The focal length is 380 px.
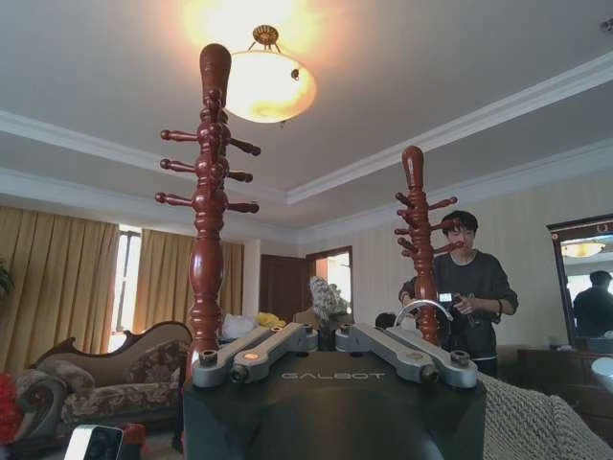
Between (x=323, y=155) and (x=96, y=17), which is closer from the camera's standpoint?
(x=96, y=17)

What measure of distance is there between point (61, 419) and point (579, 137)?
15.673 ft

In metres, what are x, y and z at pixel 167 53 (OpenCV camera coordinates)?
(-0.815, -1.085, 2.247)

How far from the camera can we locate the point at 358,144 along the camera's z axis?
3.390 meters

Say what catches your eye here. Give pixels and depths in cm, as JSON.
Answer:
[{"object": "ceiling lamp", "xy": [270, 84], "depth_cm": 188.5}]

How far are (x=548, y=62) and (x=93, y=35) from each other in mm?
2723

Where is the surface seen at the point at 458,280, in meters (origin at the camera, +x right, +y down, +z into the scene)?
(0.915, 0.279, 2.192)

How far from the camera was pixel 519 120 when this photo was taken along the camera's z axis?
270.6cm

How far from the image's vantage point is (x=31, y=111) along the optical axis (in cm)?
285.5

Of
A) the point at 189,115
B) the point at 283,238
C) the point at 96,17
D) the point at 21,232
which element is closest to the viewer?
the point at 96,17

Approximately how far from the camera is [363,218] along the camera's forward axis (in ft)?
16.411

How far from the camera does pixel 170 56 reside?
2275 mm

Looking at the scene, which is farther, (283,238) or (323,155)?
(283,238)

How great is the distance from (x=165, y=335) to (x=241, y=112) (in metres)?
3.381

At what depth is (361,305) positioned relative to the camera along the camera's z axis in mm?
4793

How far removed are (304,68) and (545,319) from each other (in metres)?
2.853

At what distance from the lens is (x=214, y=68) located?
100.4 cm

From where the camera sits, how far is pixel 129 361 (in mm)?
4022
